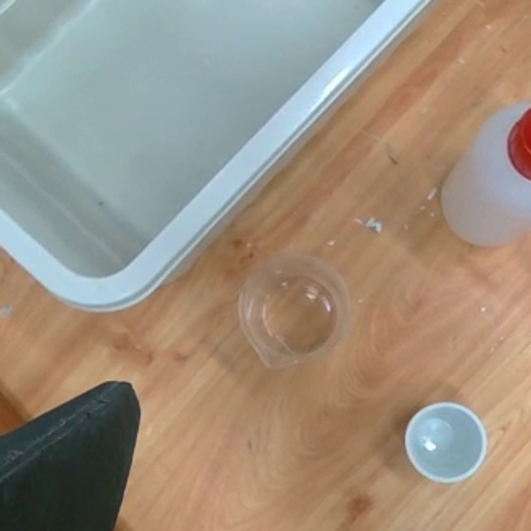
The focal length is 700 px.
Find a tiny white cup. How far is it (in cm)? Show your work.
Position in the image: (446, 431)
Endpoints: (405, 443), (486, 443)
Apparent size = 486 - 405 = 81 px
True size ≈ 4.6 cm
Depth = focal length · true size / apparent size = 700 · 4.6 / 81 = 39.8 cm
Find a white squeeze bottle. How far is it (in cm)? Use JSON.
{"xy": [517, 179], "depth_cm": 32.7}
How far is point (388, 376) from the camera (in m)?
0.431
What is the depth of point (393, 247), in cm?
43.6
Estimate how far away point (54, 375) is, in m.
0.425
